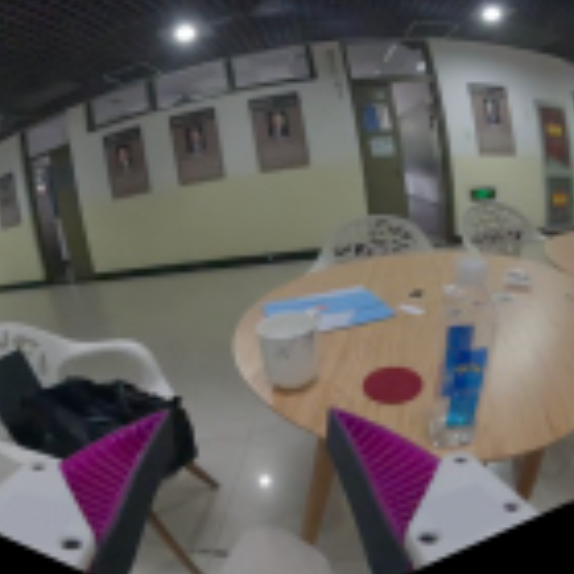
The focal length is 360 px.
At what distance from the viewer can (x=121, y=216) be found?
15.428ft

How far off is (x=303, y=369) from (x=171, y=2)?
3.609 meters

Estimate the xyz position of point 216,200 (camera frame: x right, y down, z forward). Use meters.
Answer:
(-0.921, -1.159, 4.665)

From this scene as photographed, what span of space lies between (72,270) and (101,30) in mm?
3642

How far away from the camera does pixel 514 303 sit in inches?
28.29

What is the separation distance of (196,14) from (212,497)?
4.045 metres

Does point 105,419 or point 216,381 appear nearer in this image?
point 105,419

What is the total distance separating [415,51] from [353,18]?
47.59 inches

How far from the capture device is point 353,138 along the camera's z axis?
175.72 inches

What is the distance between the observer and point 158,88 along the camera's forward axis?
4.226m

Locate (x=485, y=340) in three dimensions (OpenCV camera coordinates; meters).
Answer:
(0.222, 0.060, 0.355)

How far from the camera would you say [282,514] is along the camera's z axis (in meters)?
1.072

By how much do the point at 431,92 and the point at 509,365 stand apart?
16.233 ft

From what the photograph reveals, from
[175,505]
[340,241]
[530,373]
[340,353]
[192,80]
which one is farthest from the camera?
[192,80]

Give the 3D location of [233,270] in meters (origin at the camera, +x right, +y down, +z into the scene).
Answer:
(-0.647, -0.201, 4.361)

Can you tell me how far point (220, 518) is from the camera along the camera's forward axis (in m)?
1.061

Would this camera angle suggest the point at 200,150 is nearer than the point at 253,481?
No

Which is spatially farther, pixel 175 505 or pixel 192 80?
pixel 192 80

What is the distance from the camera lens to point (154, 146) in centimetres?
445.0

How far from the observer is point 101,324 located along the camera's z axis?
9.920 ft

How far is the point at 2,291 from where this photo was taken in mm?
4890

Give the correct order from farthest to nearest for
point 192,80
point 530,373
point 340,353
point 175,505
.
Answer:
point 192,80 → point 175,505 → point 340,353 → point 530,373

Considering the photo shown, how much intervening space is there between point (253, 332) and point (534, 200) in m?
5.622
